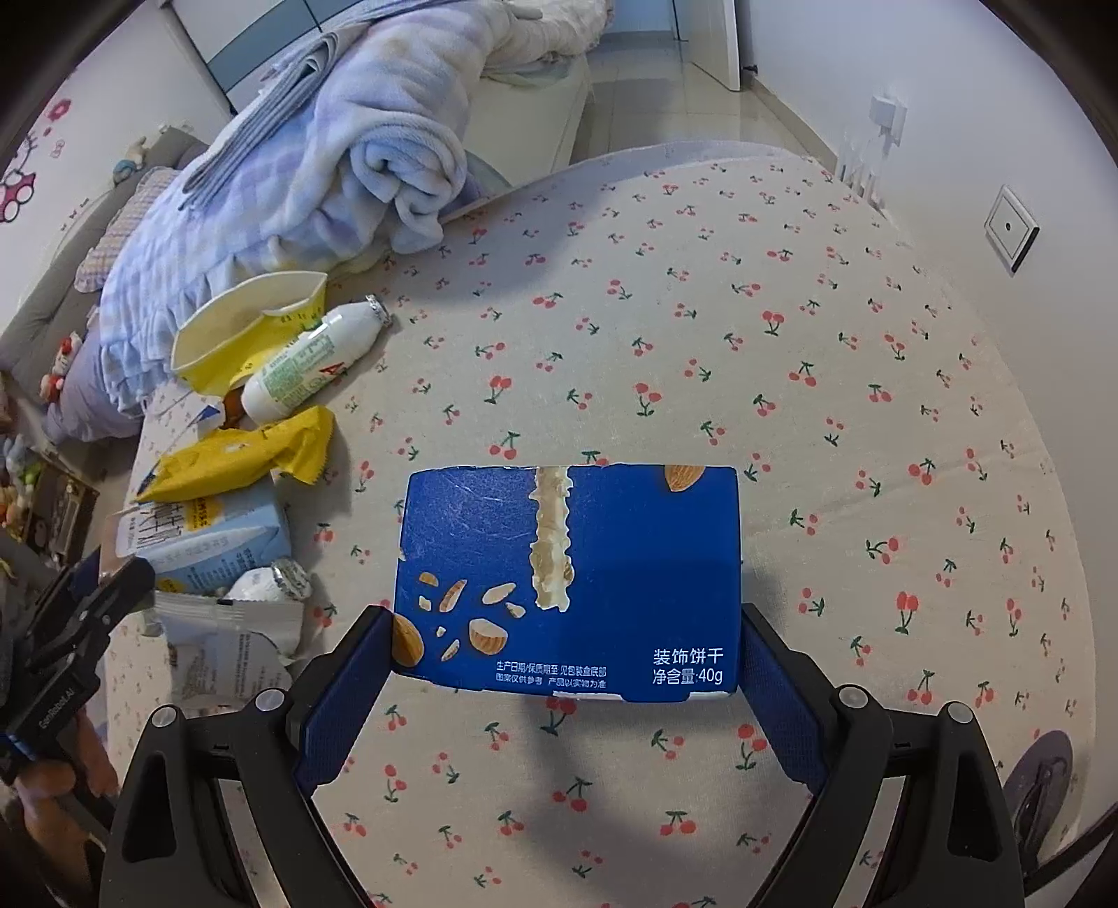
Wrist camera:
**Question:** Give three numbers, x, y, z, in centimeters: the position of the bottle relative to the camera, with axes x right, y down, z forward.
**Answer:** (-14.9, -8.8, 23.0)

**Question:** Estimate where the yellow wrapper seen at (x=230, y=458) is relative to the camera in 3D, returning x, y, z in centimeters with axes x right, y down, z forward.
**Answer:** (-17.4, -1.7, 17.7)

